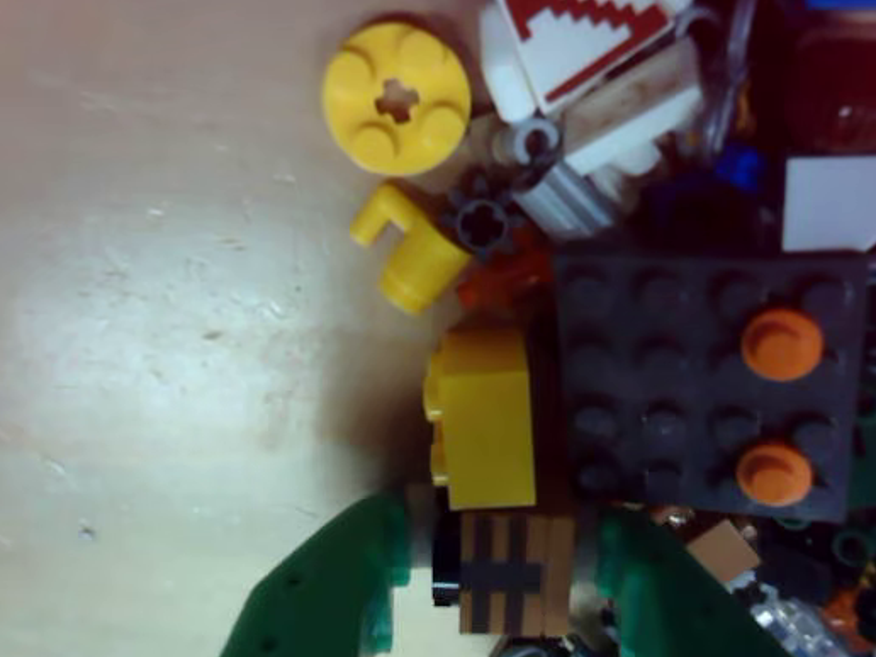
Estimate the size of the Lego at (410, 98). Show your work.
Physical size ≈ 2.7 cm
Opposite edges: (323, 98), (471, 98)
Size in the image = 471 - 323 = 148 px
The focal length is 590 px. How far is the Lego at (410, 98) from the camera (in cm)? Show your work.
Distance = focal length * physical size / size in the image = 590 * 2.7 / 148 = 10.8 cm
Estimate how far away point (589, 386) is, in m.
0.108
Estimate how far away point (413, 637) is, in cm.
16.9
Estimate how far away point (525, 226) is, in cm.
11.6
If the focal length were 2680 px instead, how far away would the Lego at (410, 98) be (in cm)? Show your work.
Distance = focal length * physical size / size in the image = 2680 * 2.7 / 148 = 48.9 cm
